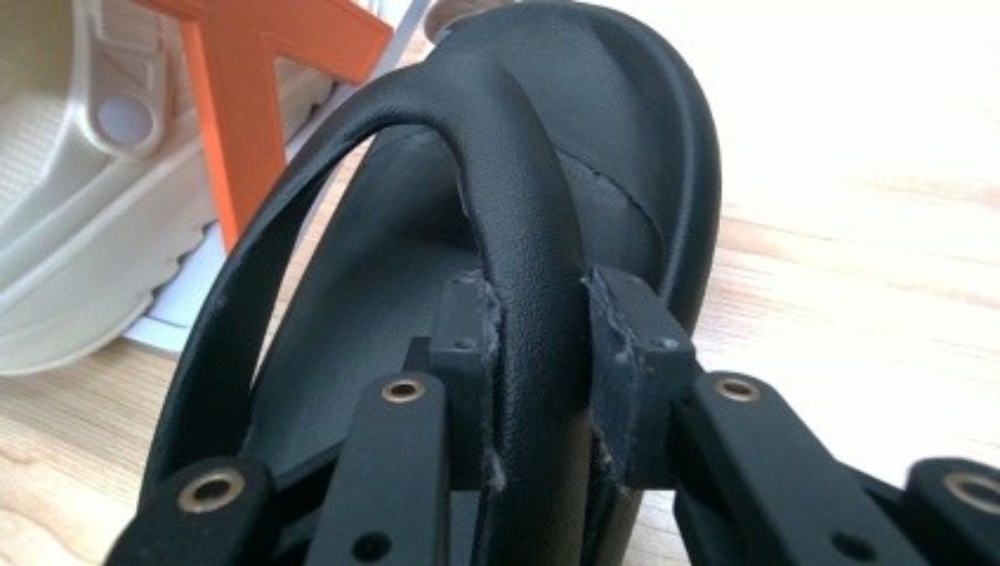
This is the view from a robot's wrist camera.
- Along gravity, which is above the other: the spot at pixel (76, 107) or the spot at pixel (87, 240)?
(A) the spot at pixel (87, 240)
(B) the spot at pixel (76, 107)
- (B)
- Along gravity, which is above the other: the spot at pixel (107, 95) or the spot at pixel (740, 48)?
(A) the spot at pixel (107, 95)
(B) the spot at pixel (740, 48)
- (A)
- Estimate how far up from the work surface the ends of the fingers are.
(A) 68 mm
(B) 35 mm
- (A)
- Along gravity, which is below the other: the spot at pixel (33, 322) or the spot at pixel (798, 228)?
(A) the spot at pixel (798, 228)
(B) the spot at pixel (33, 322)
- (A)
